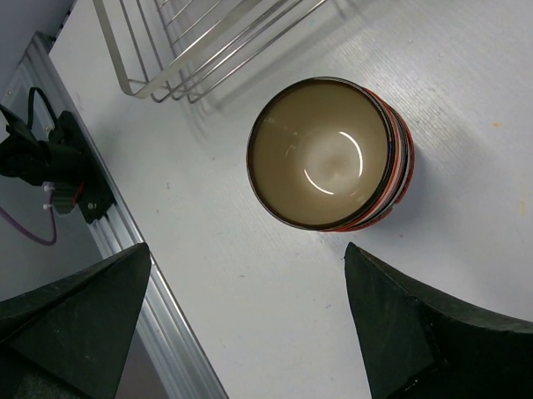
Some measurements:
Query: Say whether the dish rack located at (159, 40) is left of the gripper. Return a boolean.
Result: True
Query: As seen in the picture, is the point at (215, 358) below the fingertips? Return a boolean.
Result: True.
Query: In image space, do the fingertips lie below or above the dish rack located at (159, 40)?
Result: In the camera image, the fingertips are below the dish rack located at (159, 40).
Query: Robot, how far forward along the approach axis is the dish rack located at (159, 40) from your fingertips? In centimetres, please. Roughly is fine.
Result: The forward distance from the fingertips along the gripper's pointing direction to the dish rack located at (159, 40) is 41 centimetres.
